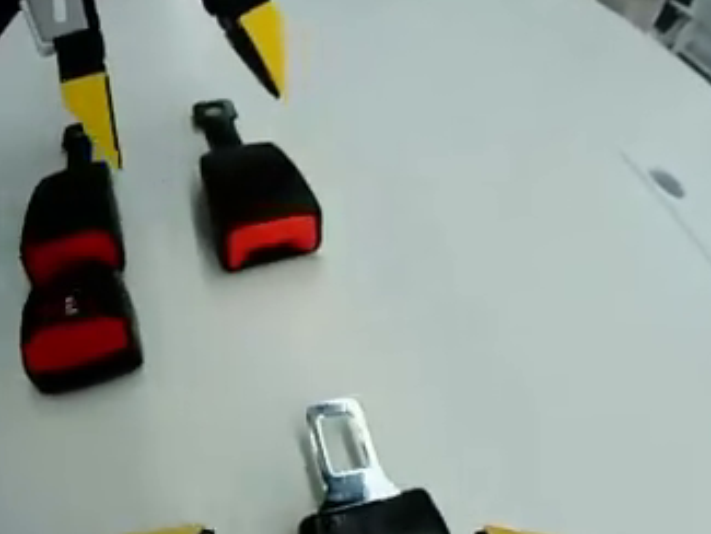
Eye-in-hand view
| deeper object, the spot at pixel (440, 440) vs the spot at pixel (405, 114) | the spot at pixel (405, 114) |
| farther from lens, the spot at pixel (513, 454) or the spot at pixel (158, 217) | the spot at pixel (158, 217) |
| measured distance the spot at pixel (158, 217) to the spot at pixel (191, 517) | 0.160 metres |
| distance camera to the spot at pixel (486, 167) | 0.311 metres |
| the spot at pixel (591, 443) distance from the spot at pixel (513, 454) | 0.045 metres |
